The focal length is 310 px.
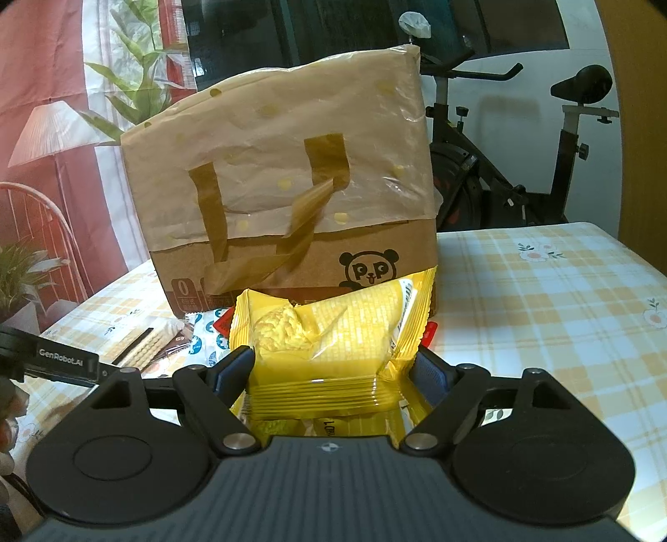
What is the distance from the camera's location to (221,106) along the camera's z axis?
0.679 feet

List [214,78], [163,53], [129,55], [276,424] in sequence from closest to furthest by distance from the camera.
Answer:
[276,424] → [129,55] → [163,53] → [214,78]

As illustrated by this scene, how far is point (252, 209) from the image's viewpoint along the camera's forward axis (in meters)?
0.242

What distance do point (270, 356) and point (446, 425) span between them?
0.074 m

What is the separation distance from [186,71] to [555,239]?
3.279 ft

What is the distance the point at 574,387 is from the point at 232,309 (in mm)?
270

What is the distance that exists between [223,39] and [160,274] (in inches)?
55.01

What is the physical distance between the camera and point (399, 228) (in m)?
0.221

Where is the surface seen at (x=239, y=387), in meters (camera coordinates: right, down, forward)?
(-0.033, 0.041, 0.104)

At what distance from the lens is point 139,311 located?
0.378 metres

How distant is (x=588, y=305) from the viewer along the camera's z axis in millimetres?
206

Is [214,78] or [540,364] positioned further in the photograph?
[214,78]

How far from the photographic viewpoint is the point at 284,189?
229mm

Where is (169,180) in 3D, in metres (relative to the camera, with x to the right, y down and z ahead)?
(-0.150, -0.090, 0.252)

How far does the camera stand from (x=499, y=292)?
26.5cm

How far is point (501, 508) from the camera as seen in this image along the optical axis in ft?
0.110

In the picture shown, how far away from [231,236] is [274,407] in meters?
0.182

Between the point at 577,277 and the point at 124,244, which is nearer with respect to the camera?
the point at 577,277

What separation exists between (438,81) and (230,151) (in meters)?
1.188

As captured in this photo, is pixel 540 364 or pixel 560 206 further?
pixel 560 206

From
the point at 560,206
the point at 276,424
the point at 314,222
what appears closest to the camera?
the point at 276,424

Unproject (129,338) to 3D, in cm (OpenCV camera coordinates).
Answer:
(-24.3, 7.5, 31.3)

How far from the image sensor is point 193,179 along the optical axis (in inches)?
9.65
